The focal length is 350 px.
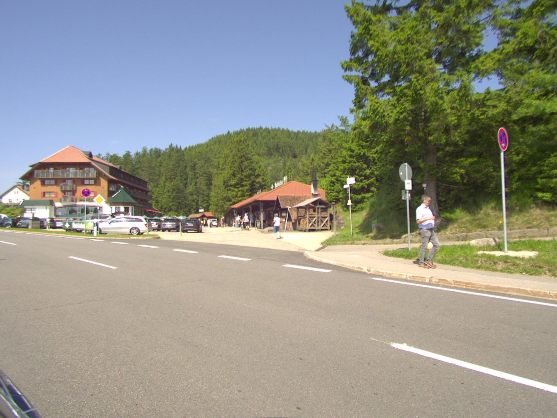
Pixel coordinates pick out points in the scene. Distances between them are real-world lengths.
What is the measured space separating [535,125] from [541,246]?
813 cm

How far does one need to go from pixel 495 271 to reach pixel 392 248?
5097mm

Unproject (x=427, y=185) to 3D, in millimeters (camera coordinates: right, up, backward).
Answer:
(6750, 1048, -15780)

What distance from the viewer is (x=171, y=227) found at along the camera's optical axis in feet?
119

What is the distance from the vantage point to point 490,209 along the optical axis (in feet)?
47.5

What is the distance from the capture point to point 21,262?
11.1 m

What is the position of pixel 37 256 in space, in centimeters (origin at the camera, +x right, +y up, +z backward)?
(-874, -168, -1255)

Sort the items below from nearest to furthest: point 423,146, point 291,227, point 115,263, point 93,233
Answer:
1. point 115,263
2. point 423,146
3. point 93,233
4. point 291,227

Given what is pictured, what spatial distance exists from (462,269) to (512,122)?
8.17 metres

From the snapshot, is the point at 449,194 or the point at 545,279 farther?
the point at 449,194

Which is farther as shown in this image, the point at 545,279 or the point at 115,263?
the point at 115,263

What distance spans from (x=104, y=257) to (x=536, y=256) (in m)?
12.6

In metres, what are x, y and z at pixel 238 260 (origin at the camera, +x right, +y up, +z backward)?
(-1.21, -1.54, -10.63)

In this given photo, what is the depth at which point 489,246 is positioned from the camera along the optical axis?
9711 mm

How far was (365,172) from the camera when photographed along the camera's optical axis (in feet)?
88.1

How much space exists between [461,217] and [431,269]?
7996 millimetres

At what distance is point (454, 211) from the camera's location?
614 inches

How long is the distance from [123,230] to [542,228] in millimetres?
25062

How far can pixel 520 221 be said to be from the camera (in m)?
13.3

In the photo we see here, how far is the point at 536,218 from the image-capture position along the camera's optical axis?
13.0m

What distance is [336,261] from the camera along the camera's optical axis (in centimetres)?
994

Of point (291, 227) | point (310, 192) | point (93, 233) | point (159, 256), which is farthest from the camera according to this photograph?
point (310, 192)

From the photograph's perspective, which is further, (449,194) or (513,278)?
(449,194)
